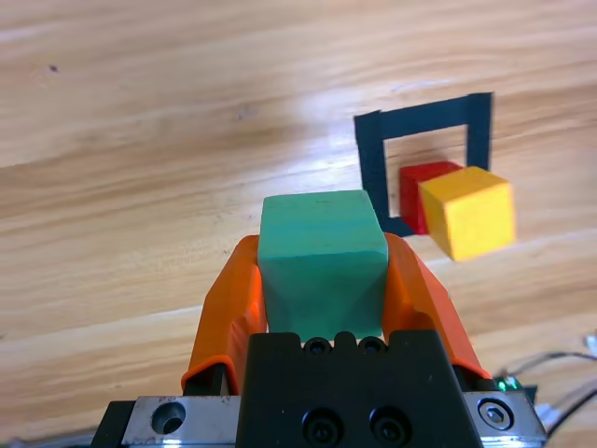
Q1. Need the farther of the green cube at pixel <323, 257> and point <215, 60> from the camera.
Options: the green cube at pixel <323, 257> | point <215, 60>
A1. point <215, 60>

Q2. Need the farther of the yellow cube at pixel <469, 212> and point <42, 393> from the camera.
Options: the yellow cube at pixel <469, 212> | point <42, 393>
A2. point <42, 393>

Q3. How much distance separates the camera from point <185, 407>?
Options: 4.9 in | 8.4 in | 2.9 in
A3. 2.9 in

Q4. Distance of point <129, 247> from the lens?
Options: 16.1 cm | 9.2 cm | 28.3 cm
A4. 28.3 cm

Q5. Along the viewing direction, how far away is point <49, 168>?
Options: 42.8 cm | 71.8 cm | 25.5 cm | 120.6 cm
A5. 25.5 cm

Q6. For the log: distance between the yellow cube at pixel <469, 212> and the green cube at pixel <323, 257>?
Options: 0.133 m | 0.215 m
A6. 0.133 m

